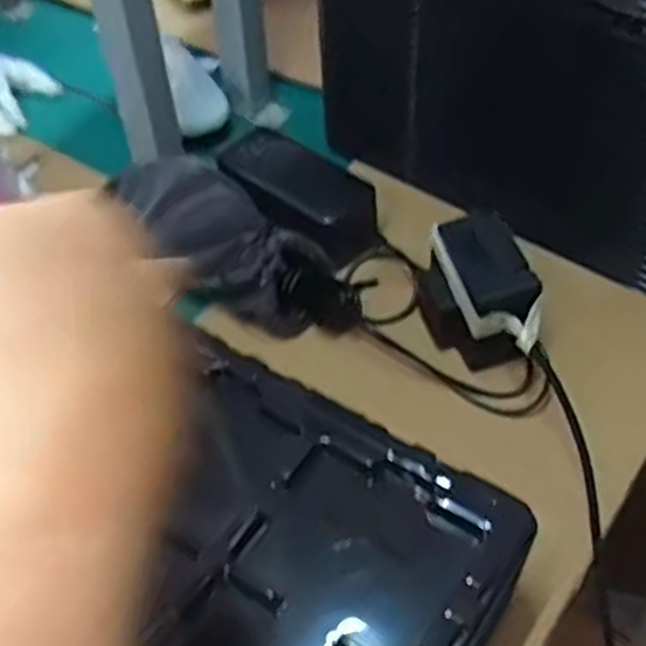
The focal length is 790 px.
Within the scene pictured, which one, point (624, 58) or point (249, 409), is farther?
point (624, 58)

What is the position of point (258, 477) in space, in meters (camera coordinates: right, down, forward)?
(-0.032, 0.080, 0.395)

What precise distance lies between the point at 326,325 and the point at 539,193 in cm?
17.7

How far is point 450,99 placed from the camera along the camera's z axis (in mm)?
567

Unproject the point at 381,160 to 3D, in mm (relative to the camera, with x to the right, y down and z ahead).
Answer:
(50, -128, 667)

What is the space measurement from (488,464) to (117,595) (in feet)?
1.27

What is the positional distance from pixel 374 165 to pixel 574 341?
229mm

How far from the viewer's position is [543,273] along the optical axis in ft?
1.91

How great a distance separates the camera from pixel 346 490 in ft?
1.29

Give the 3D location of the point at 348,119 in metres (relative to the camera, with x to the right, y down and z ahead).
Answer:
(0.023, -0.161, 0.673)

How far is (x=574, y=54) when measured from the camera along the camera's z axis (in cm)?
48.4

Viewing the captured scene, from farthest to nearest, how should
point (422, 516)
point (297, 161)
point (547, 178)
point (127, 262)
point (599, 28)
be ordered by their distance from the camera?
point (297, 161) → point (547, 178) → point (599, 28) → point (422, 516) → point (127, 262)

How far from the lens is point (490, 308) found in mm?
484

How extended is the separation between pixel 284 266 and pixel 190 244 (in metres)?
0.08

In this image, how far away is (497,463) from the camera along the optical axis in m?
0.51

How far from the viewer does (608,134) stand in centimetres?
50.6

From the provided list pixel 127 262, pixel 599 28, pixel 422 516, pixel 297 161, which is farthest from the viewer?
pixel 297 161

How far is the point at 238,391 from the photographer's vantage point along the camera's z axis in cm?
42.3

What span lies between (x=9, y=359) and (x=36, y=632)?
0.199 feet

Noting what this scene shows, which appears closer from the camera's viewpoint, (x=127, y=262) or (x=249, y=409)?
(x=127, y=262)

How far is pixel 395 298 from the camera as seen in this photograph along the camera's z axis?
0.58 m

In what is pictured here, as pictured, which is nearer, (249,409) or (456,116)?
(249,409)

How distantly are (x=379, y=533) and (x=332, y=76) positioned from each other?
40.6 centimetres
